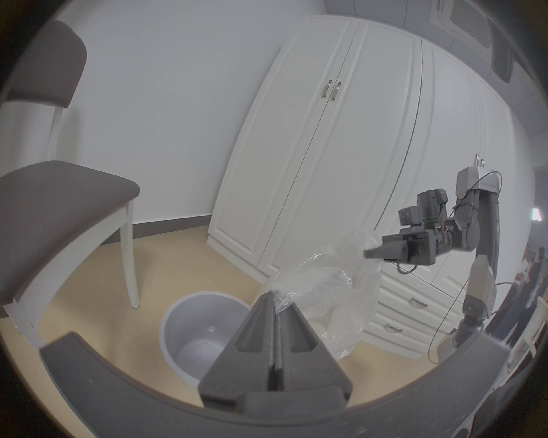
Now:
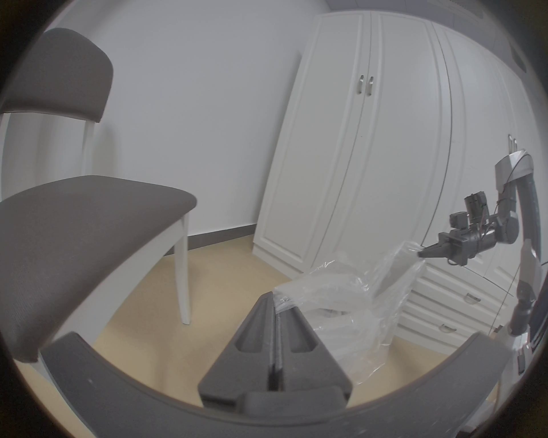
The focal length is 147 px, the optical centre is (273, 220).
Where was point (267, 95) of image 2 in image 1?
[237, 87]
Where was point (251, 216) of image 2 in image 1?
[208, 207]
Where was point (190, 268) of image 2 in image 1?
[143, 255]
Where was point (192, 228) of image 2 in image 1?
[147, 215]
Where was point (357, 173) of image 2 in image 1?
[308, 174]
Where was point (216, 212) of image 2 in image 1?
[172, 200]
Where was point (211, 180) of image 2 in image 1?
[169, 168]
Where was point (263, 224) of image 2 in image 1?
[217, 216]
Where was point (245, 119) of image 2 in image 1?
[210, 110]
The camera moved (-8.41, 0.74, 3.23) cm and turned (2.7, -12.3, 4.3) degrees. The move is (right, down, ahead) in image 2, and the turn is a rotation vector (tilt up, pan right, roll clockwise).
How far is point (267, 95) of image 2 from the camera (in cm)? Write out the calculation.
Same point in image 1: (237, 87)
Lens distortion: too large to triangulate
Depth by eye ≈ 77.7 cm
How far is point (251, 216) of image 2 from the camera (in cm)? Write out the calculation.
Same point in image 1: (208, 207)
Lens distortion: small
With the camera's turn undone = (208, 207) rotated by (-2.7, 12.3, -4.3) degrees = (243, 218)
Parallax in x = 243 − 251 = -8 px, too small to triangulate
Depth by eye ≈ 114.5 cm
